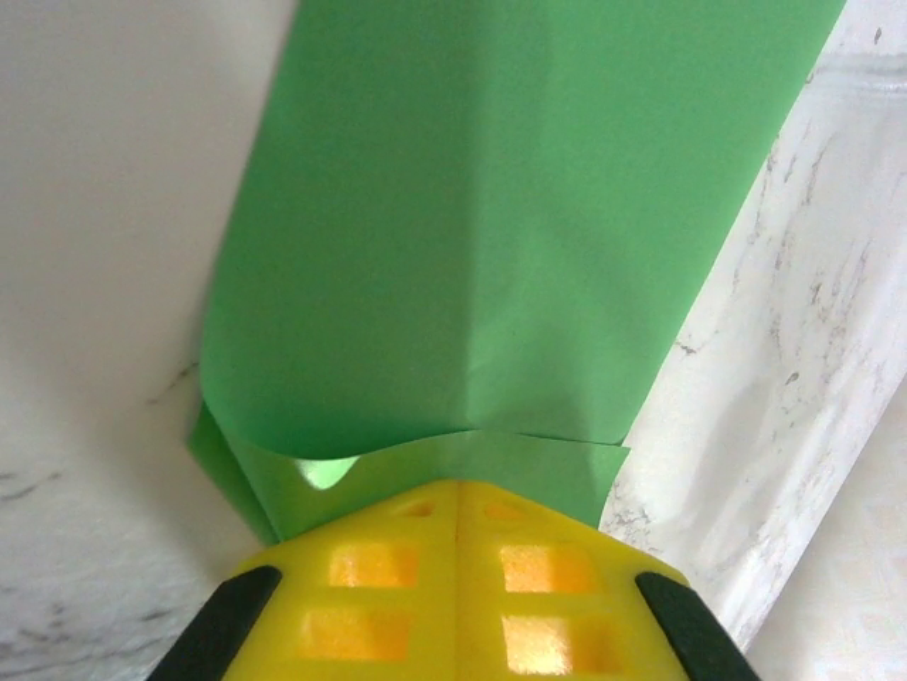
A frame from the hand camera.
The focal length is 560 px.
In the wrist camera image, what side-to-side and up-down translation aligns the tool tip with the green sheet at <492, 192>? right: 0.4 centimeters / up: 5.4 centimeters
